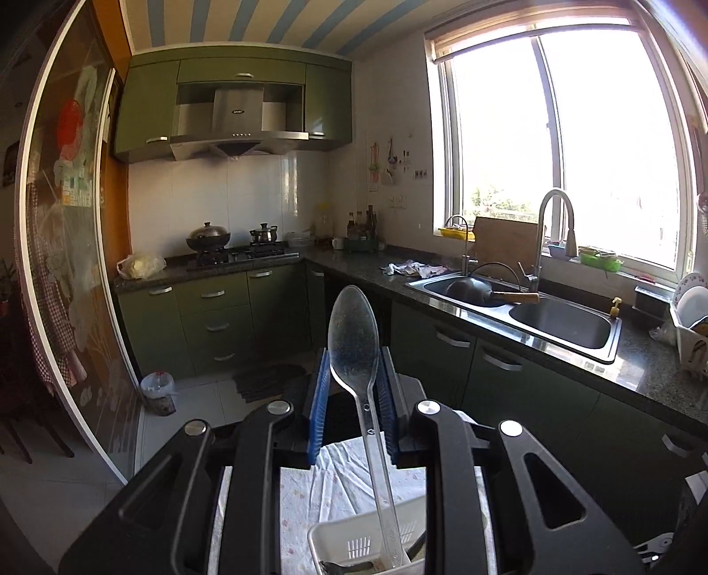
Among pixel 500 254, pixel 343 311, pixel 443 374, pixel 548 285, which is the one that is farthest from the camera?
pixel 500 254

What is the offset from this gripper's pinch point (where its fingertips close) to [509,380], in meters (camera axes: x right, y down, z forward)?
(0.432, 0.212, 0.497)

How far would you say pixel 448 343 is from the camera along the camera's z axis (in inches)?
31.34

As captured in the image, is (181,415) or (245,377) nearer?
(181,415)

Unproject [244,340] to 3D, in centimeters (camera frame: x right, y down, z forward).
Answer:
(-71.7, 33.9, 171.6)

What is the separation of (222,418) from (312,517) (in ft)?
4.461

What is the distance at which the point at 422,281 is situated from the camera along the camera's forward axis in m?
1.122

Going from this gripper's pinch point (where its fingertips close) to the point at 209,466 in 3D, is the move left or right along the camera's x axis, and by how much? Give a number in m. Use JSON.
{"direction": "left", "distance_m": 0.041}

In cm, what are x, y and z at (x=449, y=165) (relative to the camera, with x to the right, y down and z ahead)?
(58.3, -74.5, 143.5)

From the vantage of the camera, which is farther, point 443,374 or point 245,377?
point 245,377

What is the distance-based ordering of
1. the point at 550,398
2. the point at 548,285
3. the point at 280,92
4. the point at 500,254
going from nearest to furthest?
the point at 550,398
the point at 548,285
the point at 500,254
the point at 280,92

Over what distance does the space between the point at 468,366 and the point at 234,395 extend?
1454 mm

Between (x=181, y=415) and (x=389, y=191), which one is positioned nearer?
(x=181, y=415)

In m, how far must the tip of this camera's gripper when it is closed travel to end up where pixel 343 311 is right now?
0.025

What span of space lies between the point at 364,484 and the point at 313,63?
7.804ft

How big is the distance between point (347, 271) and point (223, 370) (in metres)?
1.137

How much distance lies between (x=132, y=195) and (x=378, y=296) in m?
1.953

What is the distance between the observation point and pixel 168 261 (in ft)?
5.573

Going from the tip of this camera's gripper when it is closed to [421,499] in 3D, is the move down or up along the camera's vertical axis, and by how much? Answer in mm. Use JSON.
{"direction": "down", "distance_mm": 153}

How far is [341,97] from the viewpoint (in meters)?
1.755

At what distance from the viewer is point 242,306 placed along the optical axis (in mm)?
1645

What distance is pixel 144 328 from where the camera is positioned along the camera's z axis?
4.320 ft

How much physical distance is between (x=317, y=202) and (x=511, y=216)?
5.400 feet

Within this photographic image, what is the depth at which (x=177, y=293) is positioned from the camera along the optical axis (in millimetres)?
1397

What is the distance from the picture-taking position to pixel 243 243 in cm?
205.8

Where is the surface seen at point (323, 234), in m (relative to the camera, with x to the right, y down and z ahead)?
(-0.246, -0.478, 2.321)

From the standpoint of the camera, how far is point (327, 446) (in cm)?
42.5
